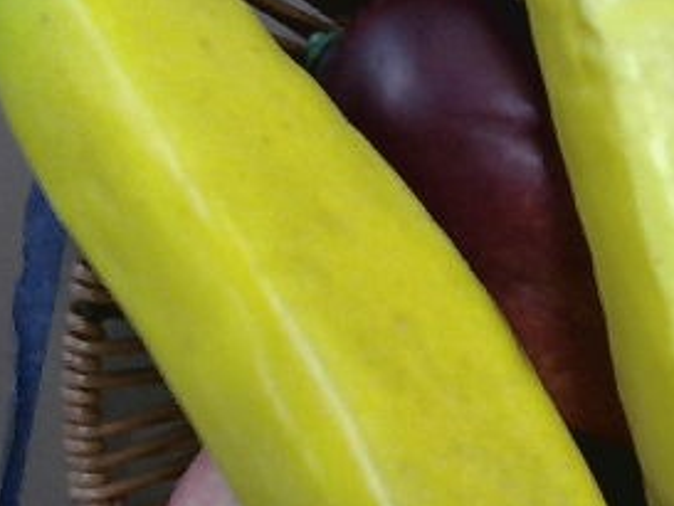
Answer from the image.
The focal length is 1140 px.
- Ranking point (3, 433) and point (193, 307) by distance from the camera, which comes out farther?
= point (3, 433)
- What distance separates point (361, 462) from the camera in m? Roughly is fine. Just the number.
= 0.12
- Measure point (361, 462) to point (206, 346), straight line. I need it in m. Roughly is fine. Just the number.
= 0.02
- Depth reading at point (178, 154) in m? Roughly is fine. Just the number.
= 0.13
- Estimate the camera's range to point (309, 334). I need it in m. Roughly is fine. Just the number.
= 0.13
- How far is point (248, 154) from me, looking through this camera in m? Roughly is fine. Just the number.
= 0.14
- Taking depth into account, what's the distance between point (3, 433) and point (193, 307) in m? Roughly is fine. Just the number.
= 0.15
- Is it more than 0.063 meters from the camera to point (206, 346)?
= Yes.
